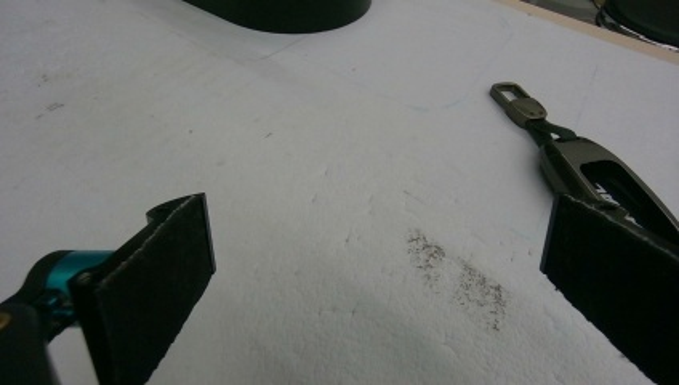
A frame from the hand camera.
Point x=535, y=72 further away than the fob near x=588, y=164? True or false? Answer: True.
